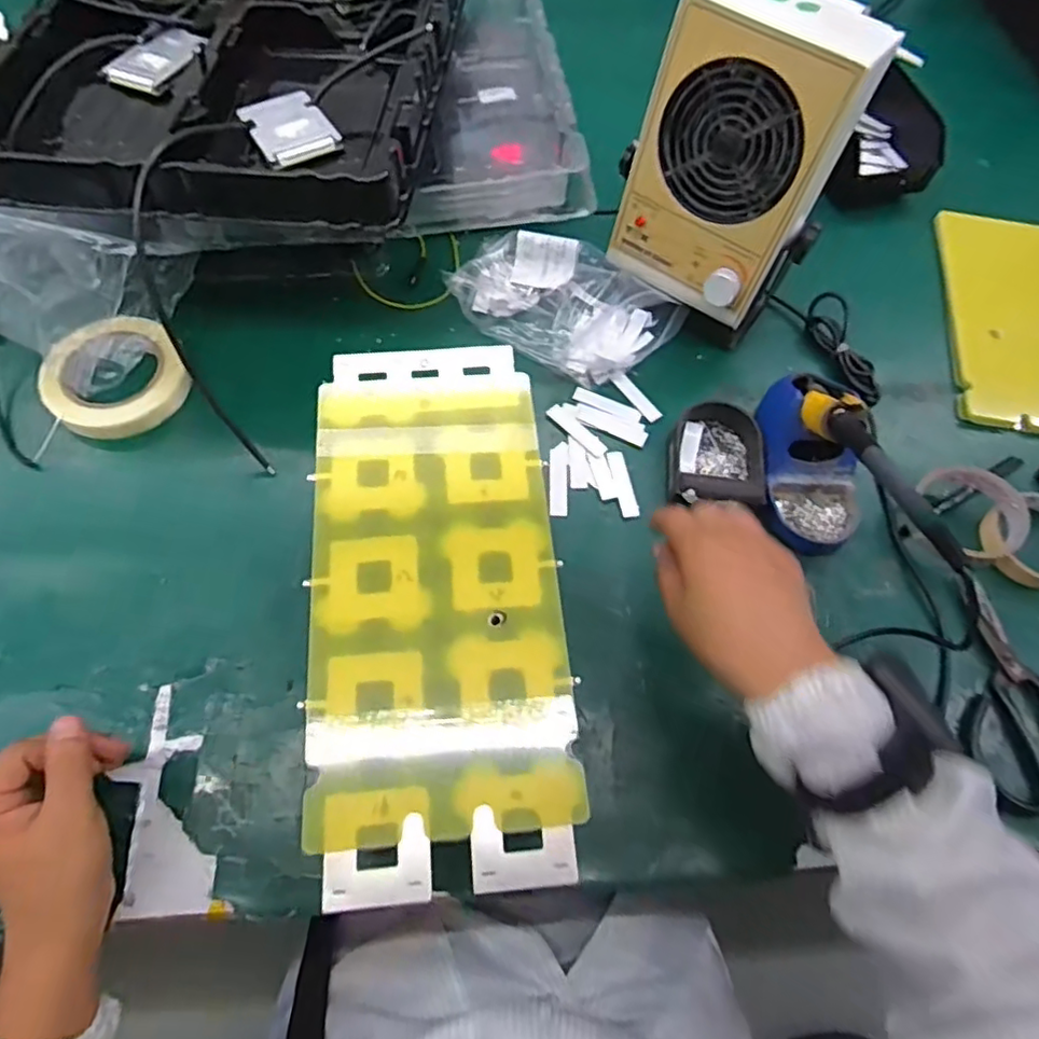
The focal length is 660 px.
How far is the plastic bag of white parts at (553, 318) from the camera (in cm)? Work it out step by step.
Edge pixels: (477, 254), (655, 351)
Actual span ≈ 19.3 cm
Span in the image = √((655 - 477)² + (351 - 254)²) = 203 px
Depth = focal length × actual span / span in the image = 660 × 19.3 / 203 = 62.7 cm
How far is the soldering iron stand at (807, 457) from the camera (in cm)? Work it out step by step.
Edge pixels: (809, 374), (803, 555)
Actual span ≈ 15.1 cm
Span in the image = √((809 - 803)² + (555 - 374)²) = 181 px
Depth = focal length × actual span / span in the image = 660 × 15.1 / 181 = 55.1 cm
